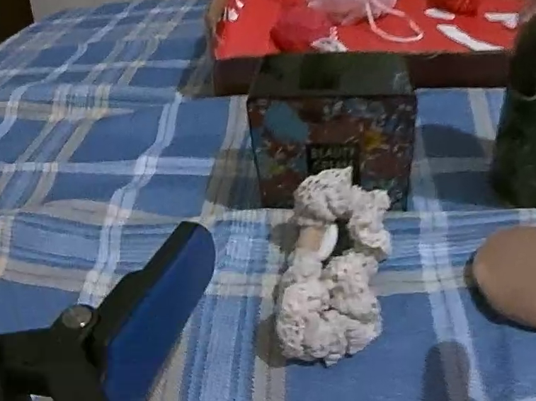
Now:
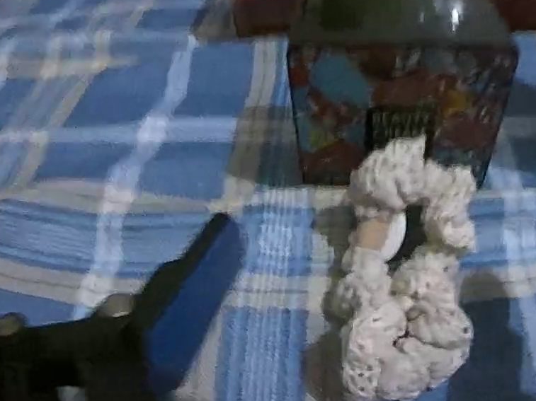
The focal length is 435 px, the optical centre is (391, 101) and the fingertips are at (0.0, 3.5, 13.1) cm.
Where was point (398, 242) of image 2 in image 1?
[331, 246]
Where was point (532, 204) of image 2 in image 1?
[444, 221]
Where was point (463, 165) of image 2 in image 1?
[383, 189]
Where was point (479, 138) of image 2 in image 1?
[397, 169]
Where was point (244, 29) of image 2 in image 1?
[221, 87]
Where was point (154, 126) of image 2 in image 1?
[147, 162]
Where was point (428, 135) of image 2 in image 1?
[354, 166]
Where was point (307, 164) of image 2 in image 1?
[265, 190]
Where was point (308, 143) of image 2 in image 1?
[264, 172]
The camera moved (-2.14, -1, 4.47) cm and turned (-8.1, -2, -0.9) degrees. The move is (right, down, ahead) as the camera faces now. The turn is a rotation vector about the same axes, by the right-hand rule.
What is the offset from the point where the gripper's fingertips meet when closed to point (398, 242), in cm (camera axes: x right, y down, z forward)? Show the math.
In image 1: (331, 246)
Lens distortion: small
With the camera's turn undone = (331, 246) rotated by (8.1, 2, 0.9) degrees = (347, 179)
Parallax in y = 179 - 242 = -63 px
Pixels from centre = 179 - 101 = 78 px
Depth = (focal length * move down - pixels from centre * move ahead) / parallax = (435 * (-1) - 78 * 4.47) / (-63) = (-435 - 348.66) / (-63) = -783.66 / (-63) = 12.4 cm
Right of the camera: about 0.2 cm
Down from the camera: about 4.2 cm
From the fingertips = (right, down, depth) - fingertips = (0.2, 4.2, 12.4) - (0.0, 3.5, 13.1) = (0.2, 0.7, -0.7) cm
Would the fingertips close on that exact spot? yes
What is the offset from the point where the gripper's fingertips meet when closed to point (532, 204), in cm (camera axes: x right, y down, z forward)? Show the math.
In image 1: (444, 221)
Lens distortion: too large to triangulate
Depth by eye: about 14.8 cm
Right of the camera: about 5.1 cm
Down from the camera: about 3.7 cm
From the fingertips = (right, down, depth) - fingertips = (5.1, 3.7, 14.8) - (0.0, 3.5, 13.1) = (5.1, 0.2, 1.7) cm
Would the fingertips close on that exact spot? no
